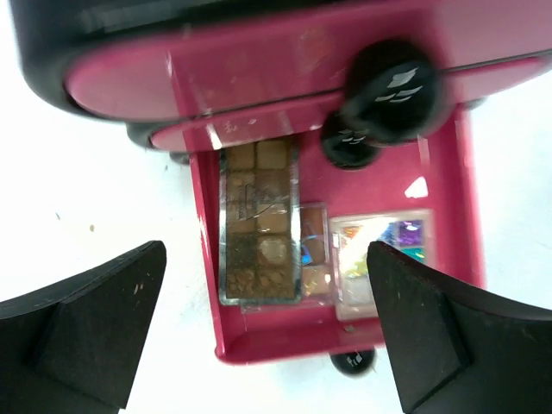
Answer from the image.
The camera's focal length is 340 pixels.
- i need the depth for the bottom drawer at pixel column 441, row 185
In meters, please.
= 0.229
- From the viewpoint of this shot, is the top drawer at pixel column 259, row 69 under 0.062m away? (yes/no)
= No
